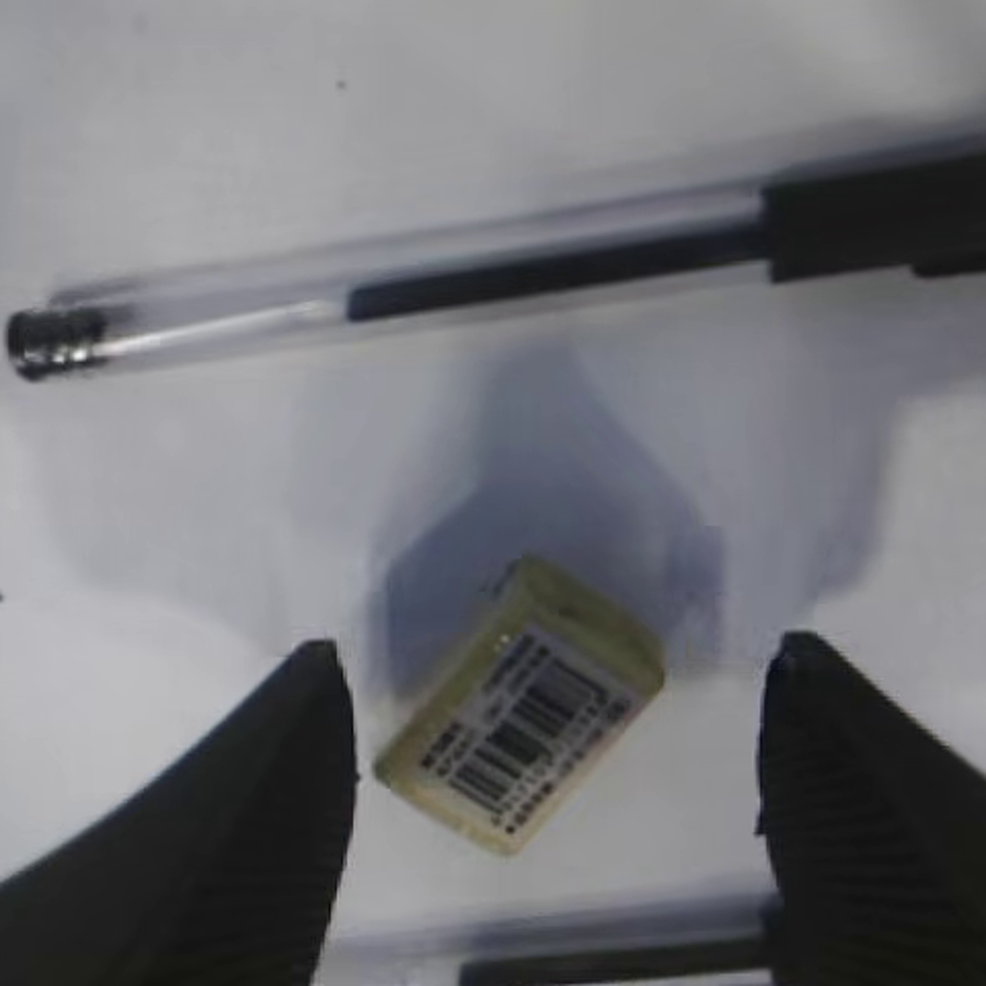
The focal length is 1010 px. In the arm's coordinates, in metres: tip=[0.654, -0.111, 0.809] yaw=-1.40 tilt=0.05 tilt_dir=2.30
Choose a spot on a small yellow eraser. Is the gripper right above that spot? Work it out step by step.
Small yellow eraser: at (520, 734)
Going straight down, the gripper lands at: (549, 664)
Gap right in the picture: about -0.003 m
Gap up in the picture: about -0.008 m
Picture right, in the arm's axes = (cos(yaw), sin(yaw)) = (cos(-1.40), sin(-1.40)) = (0.170, -0.985)
Picture up, in the arm's axes = (-sin(yaw), cos(yaw)) = (0.985, 0.170)
Move = gap right * picture right + gap up * picture up = -0.003 * (0.170, -0.985) + (-0.008) * (0.985, 0.170) = (-0.008, 0.002) m
Target = tip + move = (0.654, -0.111) + (-0.008, 0.002) = (0.646, -0.109) m
Distance to move = sqrt((-0.008)^2 + 0.002^2) = 0.008 m
Lined up (within 0.02 m)? 0.008 < 0.02, so yes
